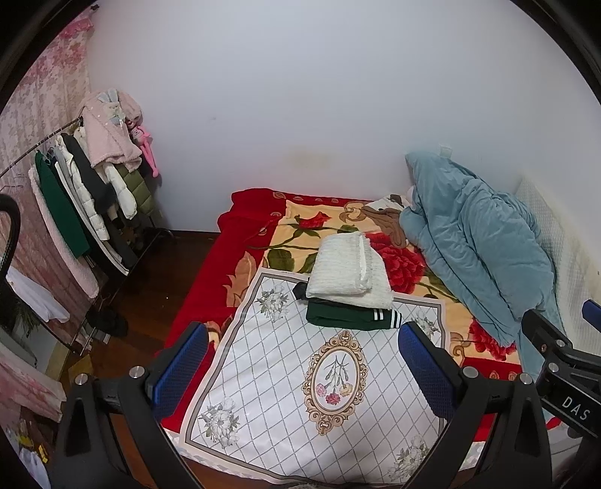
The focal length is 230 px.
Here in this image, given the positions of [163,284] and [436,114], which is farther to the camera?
[163,284]

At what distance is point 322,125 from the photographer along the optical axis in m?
1.243

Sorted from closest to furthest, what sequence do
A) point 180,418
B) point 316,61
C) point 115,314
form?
point 180,418 → point 316,61 → point 115,314

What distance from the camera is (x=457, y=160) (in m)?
1.229

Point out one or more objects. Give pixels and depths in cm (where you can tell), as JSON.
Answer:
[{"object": "clothes rack", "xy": [82, 187]}, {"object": "red floral blanket", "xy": [262, 225], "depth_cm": 141.8}, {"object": "folded white knit garment", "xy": [347, 269]}, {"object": "folded dark green garment", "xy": [353, 318], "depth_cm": 89.6}, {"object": "white diamond-patterned cloth", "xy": [300, 394], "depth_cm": 71.8}, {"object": "crumpled blue quilt", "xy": [480, 240], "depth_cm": 90.3}]

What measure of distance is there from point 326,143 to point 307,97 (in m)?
0.328

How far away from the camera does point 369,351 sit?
83.4 cm

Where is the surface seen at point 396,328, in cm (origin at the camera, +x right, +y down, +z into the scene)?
(40.0, 31.5, 89.2)

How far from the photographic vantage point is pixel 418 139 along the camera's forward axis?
3.955ft

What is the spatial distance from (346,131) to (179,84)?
3.752 ft

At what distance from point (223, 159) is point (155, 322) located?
4.243ft

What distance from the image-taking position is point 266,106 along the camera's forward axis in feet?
3.843

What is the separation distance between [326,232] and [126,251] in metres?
1.417

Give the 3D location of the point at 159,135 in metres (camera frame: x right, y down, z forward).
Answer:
(-1.072, -0.885, 1.300)

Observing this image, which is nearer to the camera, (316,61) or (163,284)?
(316,61)

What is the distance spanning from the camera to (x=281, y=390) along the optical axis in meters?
0.730

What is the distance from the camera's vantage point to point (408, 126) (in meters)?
1.150

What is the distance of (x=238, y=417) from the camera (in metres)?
0.639
